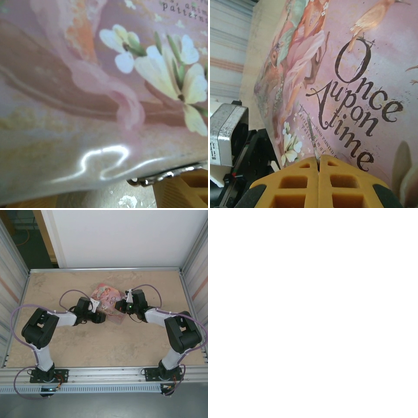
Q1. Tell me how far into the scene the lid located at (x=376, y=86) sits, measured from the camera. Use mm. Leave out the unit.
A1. 82

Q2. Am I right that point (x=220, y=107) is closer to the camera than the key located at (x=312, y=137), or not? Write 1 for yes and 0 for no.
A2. 0

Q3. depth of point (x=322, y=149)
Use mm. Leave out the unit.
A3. 108

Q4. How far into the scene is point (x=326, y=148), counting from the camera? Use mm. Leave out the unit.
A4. 105

